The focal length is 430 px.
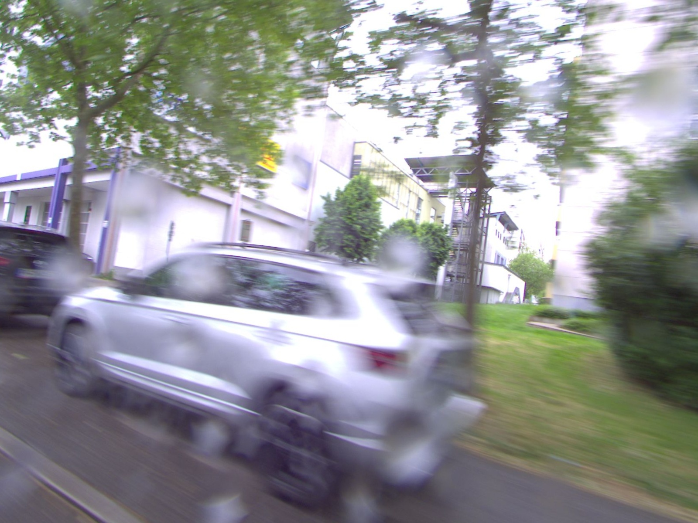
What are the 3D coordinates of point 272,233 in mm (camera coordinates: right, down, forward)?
(-5230, -1830, 29021)

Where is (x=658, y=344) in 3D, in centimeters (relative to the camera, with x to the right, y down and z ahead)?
(596, 155, 847)

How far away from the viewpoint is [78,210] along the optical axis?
420 inches

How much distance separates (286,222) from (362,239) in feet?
17.9

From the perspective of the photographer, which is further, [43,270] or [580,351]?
[580,351]

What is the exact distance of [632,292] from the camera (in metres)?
8.53

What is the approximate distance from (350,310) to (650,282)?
26.1ft

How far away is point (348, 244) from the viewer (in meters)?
29.9

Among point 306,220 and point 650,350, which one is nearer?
point 650,350

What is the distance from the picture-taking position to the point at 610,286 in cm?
889

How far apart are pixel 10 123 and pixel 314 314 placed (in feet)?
48.5

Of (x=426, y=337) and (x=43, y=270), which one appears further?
(x=43, y=270)

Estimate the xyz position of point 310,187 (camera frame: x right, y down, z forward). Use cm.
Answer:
(-289, -523, 3180)

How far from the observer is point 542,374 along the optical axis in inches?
324

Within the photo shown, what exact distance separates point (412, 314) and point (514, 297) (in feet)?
262

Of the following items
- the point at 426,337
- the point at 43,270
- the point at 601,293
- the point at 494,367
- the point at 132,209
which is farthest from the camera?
the point at 132,209

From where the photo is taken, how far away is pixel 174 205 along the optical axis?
2233 centimetres

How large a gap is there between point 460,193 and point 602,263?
129 inches

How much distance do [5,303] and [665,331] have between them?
36.0ft

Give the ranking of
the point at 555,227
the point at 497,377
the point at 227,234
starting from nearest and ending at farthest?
the point at 497,377 → the point at 227,234 → the point at 555,227

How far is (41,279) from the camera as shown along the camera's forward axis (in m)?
6.10

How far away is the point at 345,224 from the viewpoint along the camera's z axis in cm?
2993

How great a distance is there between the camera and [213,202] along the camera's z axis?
80.5 feet
